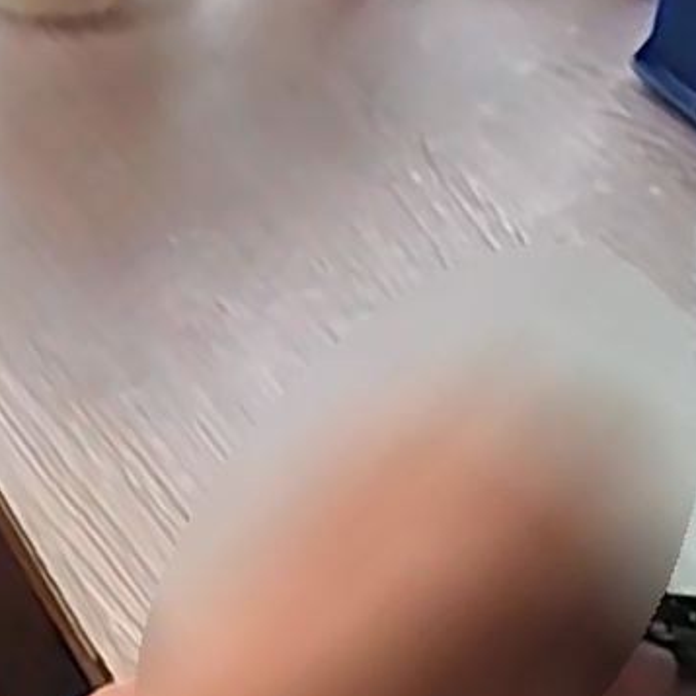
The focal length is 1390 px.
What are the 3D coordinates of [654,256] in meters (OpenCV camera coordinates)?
(0.111, -0.033, 0.498)

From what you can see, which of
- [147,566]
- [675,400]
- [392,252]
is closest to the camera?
[147,566]

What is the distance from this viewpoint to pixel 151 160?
520 millimetres

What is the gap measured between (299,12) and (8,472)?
0.260 m

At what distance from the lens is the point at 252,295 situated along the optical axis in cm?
48.8

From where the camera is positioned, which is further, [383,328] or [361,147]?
[361,147]

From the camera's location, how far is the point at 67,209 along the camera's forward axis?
0.505 m

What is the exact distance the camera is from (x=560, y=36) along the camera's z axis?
589 millimetres

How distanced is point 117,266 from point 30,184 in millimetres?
53

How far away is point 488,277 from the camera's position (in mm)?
494

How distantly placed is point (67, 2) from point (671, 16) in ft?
0.822

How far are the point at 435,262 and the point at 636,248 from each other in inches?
2.89

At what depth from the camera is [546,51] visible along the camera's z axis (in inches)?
22.74

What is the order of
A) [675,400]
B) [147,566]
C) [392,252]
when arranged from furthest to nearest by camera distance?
1. [392,252]
2. [675,400]
3. [147,566]

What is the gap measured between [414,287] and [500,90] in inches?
4.55

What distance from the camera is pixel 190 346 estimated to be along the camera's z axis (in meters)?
0.464

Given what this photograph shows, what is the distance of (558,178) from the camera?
20.56 inches

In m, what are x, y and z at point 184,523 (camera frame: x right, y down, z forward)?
(-0.048, 0.051, 0.415)

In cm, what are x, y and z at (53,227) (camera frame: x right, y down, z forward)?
(-10.5, -4.4, 50.3)

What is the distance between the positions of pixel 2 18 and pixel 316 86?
0.447 ft

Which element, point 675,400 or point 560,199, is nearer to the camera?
point 675,400

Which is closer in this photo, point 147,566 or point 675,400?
point 147,566

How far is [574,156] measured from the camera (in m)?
0.529
